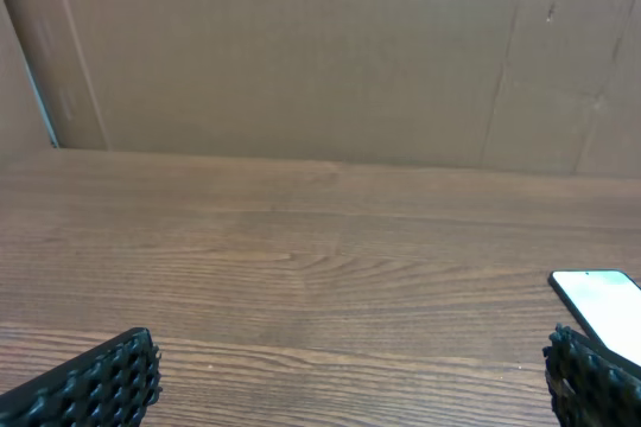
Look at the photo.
Counting only the direction the gripper points, the phone is ahead of the jaw tips by 18.7 cm.
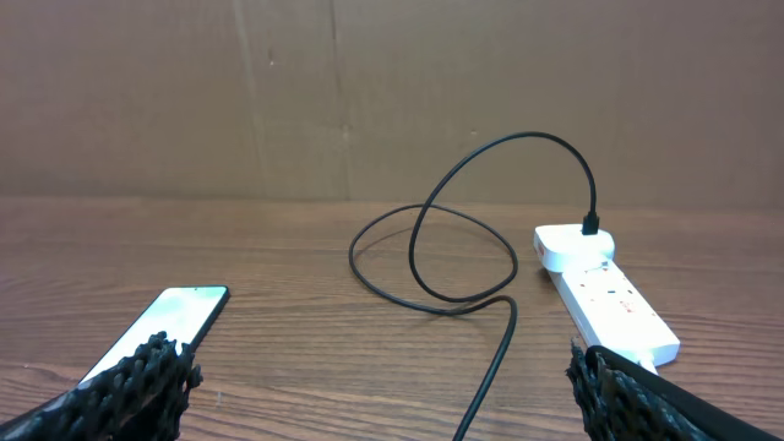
Counting only the direction the gripper points, the phone is ahead of the jaw tips by 24.7 cm.
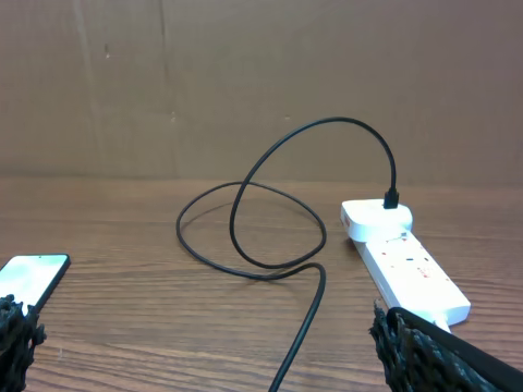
Counting only the direction the gripper points, the phone is ahead of the jaw tips by 24.5 cm.
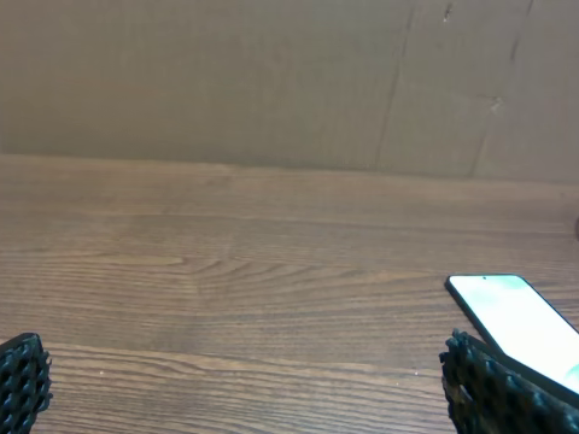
Counting only the direction the gripper points, the phone is ahead of the jaw tips by 18.7 cm.
